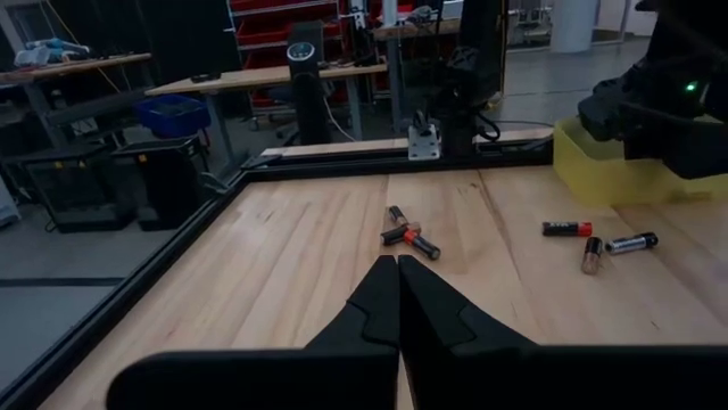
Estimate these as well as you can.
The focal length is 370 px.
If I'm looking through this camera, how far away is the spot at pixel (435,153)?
The distance between the lens and the spot at pixel (435,153) is 0.61m.
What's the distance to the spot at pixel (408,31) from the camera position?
The spot at pixel (408,31) has a depth from the camera of 2.46m.
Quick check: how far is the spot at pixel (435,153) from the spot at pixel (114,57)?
Between the spot at pixel (435,153) and the spot at pixel (114,57), the distance is 3.94m.
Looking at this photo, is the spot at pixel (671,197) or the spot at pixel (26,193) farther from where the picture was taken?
Comparing the spot at pixel (671,197) with the spot at pixel (26,193), the object at greater depth is the spot at pixel (26,193).
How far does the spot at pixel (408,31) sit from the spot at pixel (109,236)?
The segment joining the spot at pixel (109,236) and the spot at pixel (408,31) has a length of 2.37m.
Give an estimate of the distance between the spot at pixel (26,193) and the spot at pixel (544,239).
The segment joining the spot at pixel (26,193) and the spot at pixel (544,239) has a length of 3.84m.
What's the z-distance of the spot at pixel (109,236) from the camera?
In this image, the depth of the spot at pixel (109,236) is roughly 2.34m.
